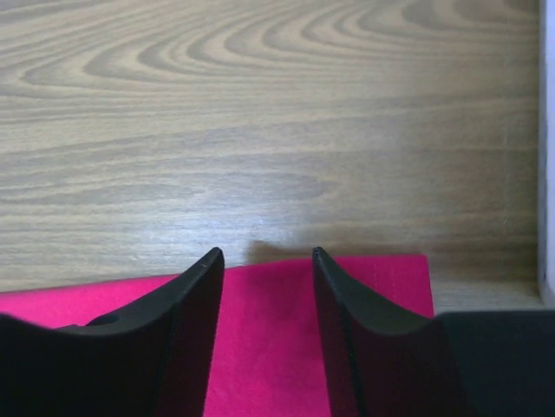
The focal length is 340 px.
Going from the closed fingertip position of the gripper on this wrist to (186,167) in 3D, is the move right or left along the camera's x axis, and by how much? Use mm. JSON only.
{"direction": "left", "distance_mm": 43}

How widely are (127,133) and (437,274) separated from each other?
0.568 ft

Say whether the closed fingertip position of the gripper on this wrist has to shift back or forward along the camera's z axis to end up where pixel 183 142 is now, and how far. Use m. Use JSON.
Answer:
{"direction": "forward", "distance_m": 0.029}

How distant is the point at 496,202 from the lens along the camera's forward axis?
0.473ft

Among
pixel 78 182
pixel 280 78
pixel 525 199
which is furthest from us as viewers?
pixel 78 182

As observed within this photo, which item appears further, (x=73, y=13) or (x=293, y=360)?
(x=73, y=13)

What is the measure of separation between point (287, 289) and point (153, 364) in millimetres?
99

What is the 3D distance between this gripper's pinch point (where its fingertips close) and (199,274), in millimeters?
42

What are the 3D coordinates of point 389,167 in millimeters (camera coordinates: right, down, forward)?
(50, -20, 155)

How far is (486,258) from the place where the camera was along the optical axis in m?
0.14

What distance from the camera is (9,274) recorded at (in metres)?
0.20

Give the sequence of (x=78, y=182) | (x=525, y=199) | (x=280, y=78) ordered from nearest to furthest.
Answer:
(x=525, y=199) → (x=280, y=78) → (x=78, y=182)

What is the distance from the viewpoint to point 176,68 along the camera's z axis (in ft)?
0.59

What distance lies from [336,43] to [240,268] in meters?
0.12

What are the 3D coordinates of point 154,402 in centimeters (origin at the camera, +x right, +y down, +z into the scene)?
(-2.6, 4.1, 7.1)

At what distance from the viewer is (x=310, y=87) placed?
16.4 cm

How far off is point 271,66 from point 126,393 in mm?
151

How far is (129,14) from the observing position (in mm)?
187

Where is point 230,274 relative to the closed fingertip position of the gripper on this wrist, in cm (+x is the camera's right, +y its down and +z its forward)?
(-1.9, 1.2, 2.1)

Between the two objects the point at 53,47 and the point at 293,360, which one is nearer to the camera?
the point at 293,360

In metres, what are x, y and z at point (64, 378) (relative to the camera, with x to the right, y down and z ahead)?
(-0.030, 0.024, 0.047)

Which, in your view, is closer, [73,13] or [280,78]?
[280,78]

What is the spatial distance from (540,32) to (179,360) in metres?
0.18

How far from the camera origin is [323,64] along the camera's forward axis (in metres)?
0.16

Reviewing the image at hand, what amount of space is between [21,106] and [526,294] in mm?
285

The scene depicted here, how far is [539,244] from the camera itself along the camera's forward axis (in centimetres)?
13.9

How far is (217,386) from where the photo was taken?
0.553ft
